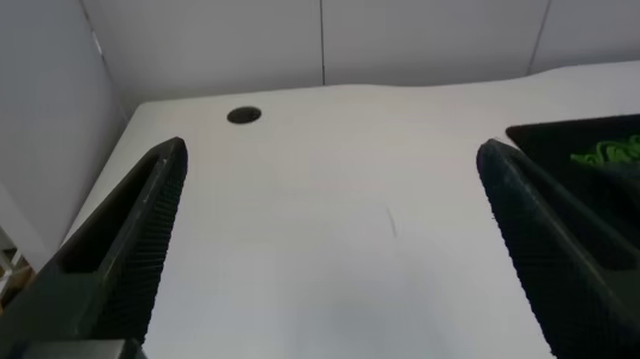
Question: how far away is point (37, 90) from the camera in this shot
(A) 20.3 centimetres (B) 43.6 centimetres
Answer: (B)

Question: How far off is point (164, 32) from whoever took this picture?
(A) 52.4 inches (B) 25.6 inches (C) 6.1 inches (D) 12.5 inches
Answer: (B)

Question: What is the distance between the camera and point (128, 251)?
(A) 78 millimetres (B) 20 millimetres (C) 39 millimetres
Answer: (A)

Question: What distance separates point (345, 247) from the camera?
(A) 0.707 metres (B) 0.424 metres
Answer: (B)

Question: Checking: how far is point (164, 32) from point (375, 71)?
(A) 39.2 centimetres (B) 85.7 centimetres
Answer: (A)

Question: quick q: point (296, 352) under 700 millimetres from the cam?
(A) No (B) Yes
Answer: (B)

